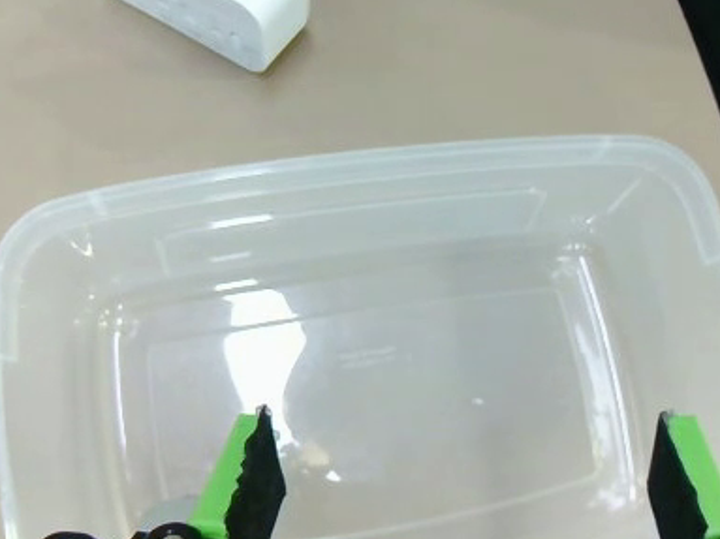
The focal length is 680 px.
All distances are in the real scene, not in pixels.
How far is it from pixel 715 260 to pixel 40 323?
31.6 centimetres

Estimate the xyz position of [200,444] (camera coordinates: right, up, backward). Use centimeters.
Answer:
(-8.5, -9.2, -34.6)

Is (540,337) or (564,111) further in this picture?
(564,111)

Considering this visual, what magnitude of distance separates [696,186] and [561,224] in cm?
8.8

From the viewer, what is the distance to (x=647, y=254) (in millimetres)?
337

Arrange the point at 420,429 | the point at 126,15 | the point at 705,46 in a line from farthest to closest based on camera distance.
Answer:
the point at 705,46 → the point at 126,15 → the point at 420,429

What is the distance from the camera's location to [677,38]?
17.35 inches

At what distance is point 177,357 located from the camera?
0.356m

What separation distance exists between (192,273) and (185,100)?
11.4cm

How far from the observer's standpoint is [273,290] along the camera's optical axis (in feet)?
1.203

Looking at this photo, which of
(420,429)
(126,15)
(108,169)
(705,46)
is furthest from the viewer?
(705,46)

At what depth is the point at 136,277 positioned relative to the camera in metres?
0.343

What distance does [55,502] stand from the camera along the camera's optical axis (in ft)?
0.976

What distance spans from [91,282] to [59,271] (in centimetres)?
3.3

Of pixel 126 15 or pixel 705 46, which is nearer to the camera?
pixel 126 15

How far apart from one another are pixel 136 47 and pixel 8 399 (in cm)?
24.3

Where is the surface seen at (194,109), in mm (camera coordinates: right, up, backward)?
(-100, 94, -394)

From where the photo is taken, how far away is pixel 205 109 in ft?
1.295

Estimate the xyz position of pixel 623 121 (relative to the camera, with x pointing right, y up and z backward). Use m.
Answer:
(0.171, 0.097, -0.417)

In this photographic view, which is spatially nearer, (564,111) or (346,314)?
(346,314)

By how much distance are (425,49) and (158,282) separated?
0.218 meters

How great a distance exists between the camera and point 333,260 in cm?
36.4

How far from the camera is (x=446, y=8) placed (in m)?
0.428
